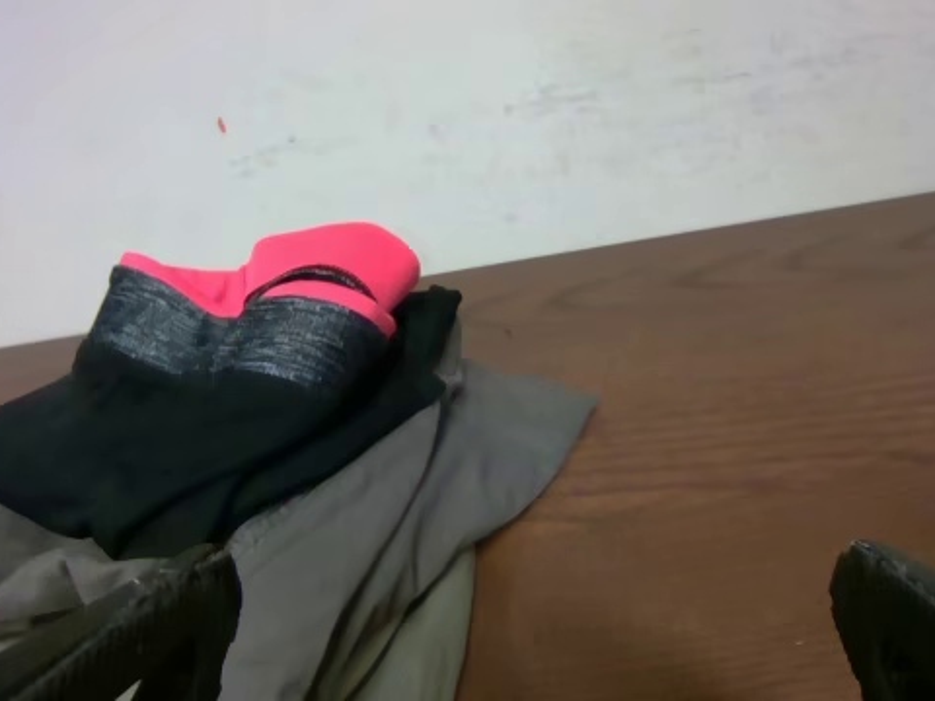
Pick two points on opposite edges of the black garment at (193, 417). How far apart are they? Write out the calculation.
Real span ≈ 15.1 cm
Edges: (3, 405), (388, 430)
Span in pixels = sqrt((388 - 3)^2 + (430 - 405)^2) = 386 px
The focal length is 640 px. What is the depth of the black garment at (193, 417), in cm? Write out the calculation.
Distance = focal length * real span / span in pixels = 640 * 15.1 / 386 = 25.0 cm
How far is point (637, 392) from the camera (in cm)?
41.5
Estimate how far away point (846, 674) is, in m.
0.24
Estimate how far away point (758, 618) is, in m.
0.27
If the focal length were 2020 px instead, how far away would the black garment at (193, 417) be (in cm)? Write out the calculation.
Distance = focal length * real span / span in pixels = 2020 * 15.1 / 386 = 79.0 cm
